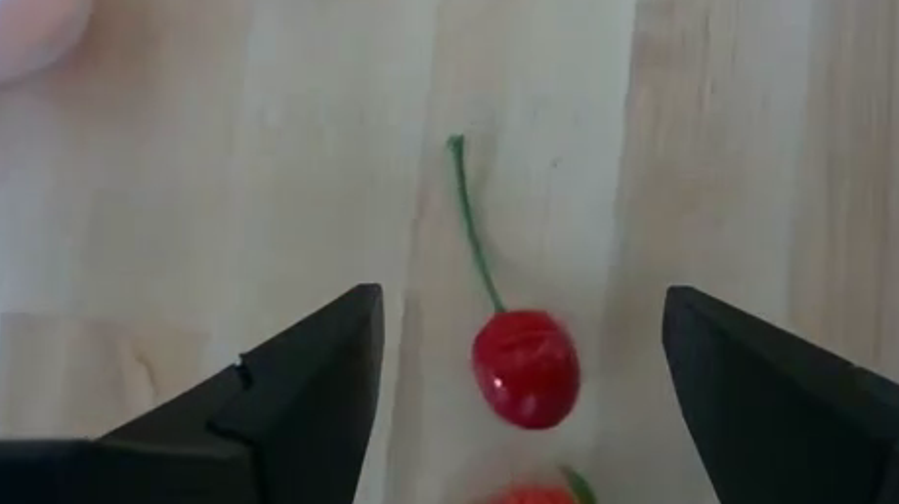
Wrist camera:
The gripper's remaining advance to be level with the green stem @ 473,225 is 4.1 cm.
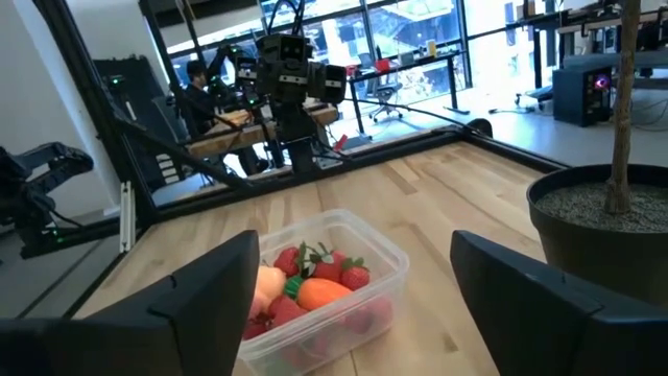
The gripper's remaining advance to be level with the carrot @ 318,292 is 17.4 cm.
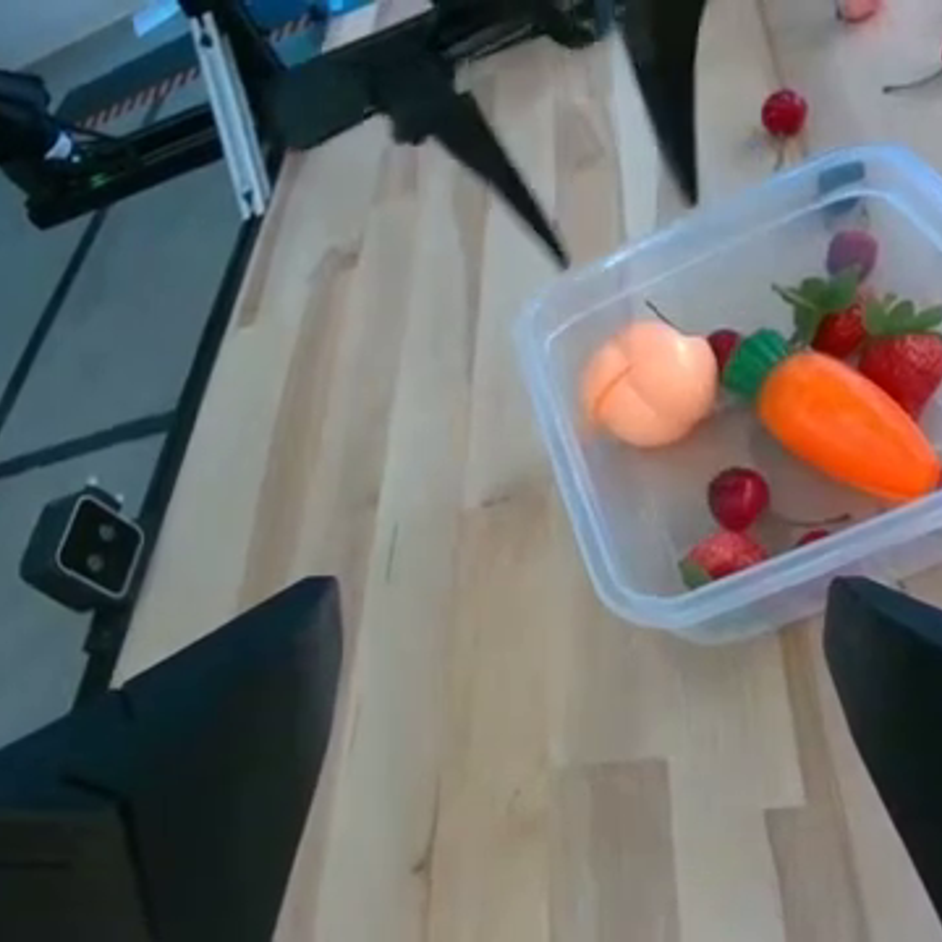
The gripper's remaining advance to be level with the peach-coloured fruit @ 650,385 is 23.1 cm.
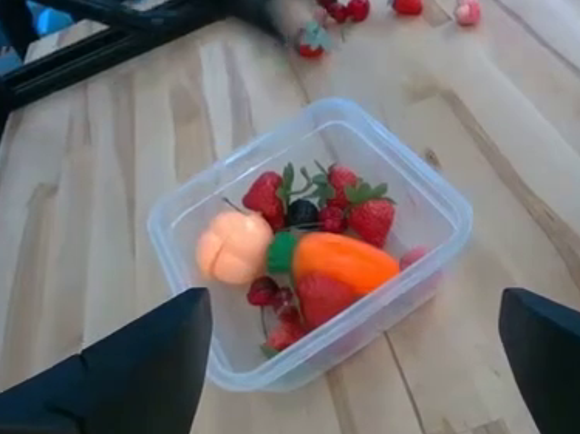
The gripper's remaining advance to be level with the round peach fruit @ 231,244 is 22.0 cm.
